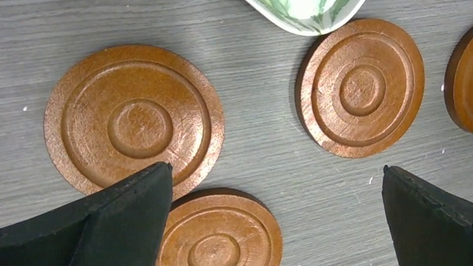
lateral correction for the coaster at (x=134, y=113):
left
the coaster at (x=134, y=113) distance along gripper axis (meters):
0.073
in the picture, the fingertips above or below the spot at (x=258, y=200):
above
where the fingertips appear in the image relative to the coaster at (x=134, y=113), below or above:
below
